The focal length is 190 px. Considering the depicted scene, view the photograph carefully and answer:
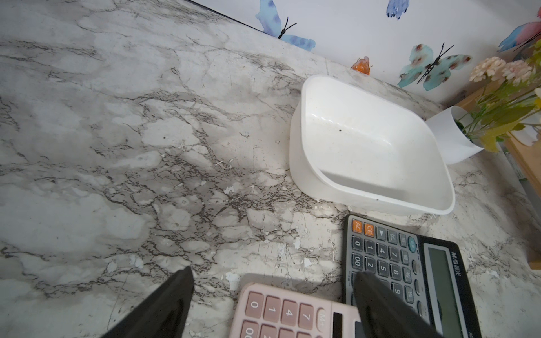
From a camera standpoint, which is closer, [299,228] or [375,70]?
[299,228]

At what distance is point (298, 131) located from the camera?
0.726ft

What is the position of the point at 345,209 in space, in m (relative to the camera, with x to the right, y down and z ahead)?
(0.106, 0.051, 0.276)

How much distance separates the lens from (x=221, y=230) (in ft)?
0.676

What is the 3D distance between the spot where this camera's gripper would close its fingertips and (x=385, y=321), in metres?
0.049

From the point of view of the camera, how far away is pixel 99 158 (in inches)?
7.52

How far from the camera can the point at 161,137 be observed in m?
0.221

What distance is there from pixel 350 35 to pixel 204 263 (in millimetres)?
470

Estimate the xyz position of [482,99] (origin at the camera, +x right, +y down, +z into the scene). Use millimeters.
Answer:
(388, -126, 350)

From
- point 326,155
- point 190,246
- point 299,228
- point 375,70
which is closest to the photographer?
point 190,246

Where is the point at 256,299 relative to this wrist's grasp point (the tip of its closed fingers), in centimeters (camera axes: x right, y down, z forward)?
(-1.6, 6.5, 8.8)

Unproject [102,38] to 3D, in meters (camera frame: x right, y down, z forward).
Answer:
(-0.218, -0.160, 0.242)

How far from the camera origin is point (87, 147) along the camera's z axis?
19.1 centimetres

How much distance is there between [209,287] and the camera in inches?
7.24

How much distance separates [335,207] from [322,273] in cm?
8.4

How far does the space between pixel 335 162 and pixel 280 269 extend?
169 mm

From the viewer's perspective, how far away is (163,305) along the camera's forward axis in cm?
7.4

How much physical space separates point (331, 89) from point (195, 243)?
0.839 ft

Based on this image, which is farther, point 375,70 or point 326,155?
point 375,70

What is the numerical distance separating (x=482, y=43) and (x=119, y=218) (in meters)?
0.711

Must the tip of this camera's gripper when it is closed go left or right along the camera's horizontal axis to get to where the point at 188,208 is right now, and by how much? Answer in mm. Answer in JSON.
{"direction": "left", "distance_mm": 90}

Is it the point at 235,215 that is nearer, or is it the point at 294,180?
the point at 235,215

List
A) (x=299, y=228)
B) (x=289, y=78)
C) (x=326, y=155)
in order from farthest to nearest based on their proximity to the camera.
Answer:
(x=289, y=78) → (x=326, y=155) → (x=299, y=228)

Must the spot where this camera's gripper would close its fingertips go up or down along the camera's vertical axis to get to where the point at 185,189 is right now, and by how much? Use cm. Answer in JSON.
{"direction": "up", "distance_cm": 3.3}

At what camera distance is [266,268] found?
208 millimetres

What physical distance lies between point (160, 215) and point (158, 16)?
0.287 m

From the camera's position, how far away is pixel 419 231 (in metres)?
0.309
